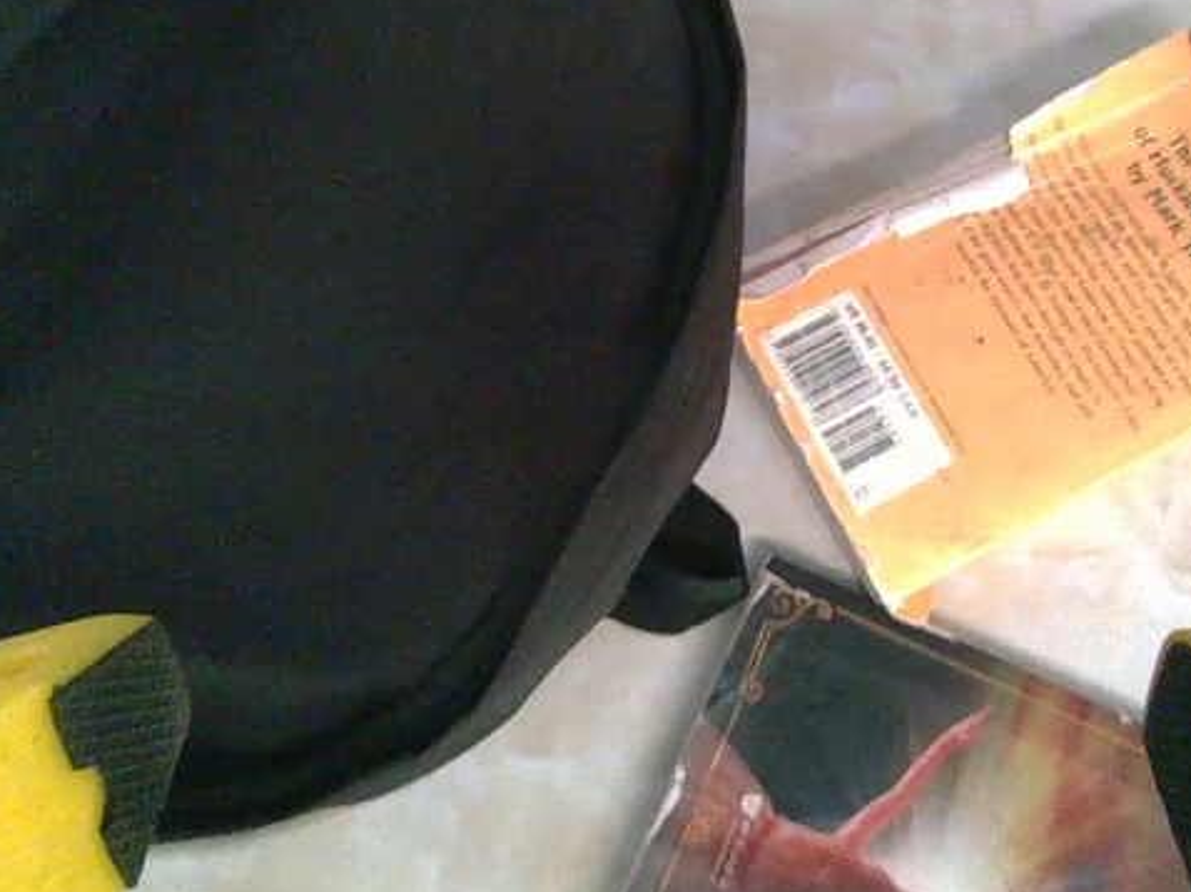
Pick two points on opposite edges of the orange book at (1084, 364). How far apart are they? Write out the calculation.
Real size ≈ 8.2 cm
Edges: (986, 209), (1141, 454)
Apparent size = √((1141 − 986)² + (454 − 209)²) = 290 px
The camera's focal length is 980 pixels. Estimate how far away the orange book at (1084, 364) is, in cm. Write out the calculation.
Depth = focal length × real size / apparent size = 980 × 8.2 / 290 = 27.7 cm
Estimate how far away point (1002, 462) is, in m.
0.274
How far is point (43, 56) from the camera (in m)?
0.245
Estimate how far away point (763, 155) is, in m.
0.330
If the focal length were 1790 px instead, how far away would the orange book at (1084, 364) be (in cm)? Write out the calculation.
Depth = focal length × real size / apparent size = 1790 × 8.2 / 290 = 50.6 cm
